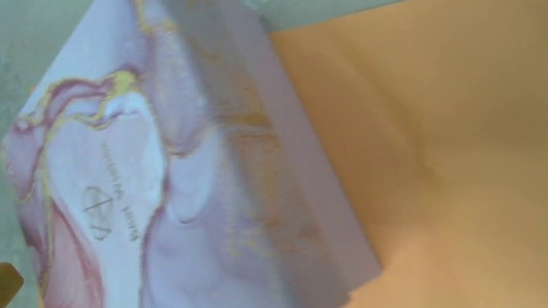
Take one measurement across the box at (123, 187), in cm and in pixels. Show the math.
Physical span ≈ 15.9 cm
Edge pixels: (24, 236), (298, 102)
Span in the image = √((298 − 24)² + (236 − 102)²) = 305 px
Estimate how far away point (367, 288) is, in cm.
17.6
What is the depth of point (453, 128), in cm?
15.4
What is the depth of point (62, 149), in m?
0.179
